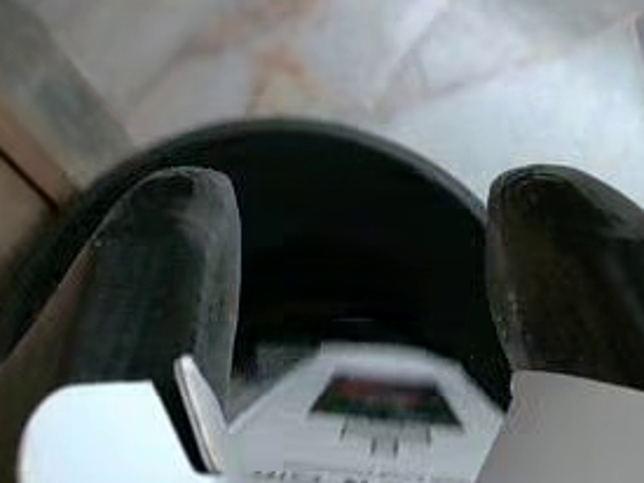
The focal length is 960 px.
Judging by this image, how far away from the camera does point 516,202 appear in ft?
0.316

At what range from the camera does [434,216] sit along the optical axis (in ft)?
1.635

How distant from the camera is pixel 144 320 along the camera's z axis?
78 millimetres

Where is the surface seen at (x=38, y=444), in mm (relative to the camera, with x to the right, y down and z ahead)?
(-20, 14, 69)

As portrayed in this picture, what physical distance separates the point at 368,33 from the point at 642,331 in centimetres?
78.7

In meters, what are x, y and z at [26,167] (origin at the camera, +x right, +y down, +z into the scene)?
(-0.139, -0.035, 0.445)

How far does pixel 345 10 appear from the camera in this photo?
84.3cm

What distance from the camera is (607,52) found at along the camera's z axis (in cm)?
82.5

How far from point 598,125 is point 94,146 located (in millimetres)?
429

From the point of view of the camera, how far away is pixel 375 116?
2.669 feet

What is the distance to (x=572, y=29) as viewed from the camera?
0.833 metres

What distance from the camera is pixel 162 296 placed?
0.254 feet

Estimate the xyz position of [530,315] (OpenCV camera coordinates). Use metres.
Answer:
(0.018, 0.006, 0.086)

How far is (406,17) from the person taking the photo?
84.0 cm

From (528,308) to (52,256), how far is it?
0.428 m
